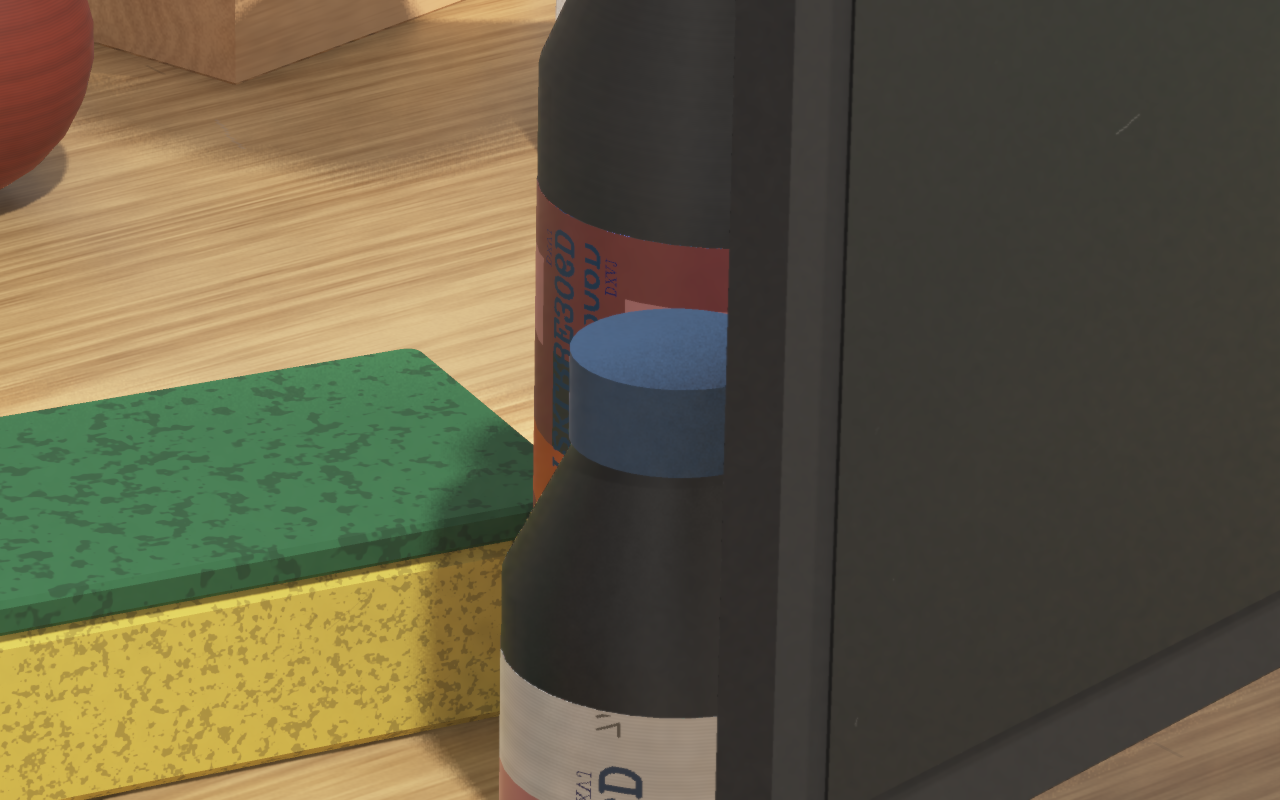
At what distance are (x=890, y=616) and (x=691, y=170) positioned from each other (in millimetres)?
203

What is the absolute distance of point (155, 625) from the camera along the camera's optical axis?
0.857m

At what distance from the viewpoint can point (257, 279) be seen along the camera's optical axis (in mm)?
1076

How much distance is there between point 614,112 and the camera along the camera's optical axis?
0.788 metres

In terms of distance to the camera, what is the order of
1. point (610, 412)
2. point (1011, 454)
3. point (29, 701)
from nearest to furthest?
1. point (1011, 454)
2. point (610, 412)
3. point (29, 701)

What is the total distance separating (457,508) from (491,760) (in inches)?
1.62

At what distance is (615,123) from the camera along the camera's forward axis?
78.8 centimetres

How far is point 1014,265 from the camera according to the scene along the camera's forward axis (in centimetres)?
59.1

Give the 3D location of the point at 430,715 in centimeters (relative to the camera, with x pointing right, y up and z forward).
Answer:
(-3.4, -5.2, 88.7)

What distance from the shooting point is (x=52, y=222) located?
110.3 centimetres

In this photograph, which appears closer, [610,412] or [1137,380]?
[1137,380]

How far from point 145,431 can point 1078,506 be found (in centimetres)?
32.2

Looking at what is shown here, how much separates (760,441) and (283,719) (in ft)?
1.034

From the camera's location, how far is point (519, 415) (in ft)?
3.327

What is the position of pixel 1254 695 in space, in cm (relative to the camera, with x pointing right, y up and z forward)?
(10.3, -4.9, 90.8)

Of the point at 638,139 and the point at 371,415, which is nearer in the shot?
the point at 638,139

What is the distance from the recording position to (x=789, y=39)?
21.74 inches
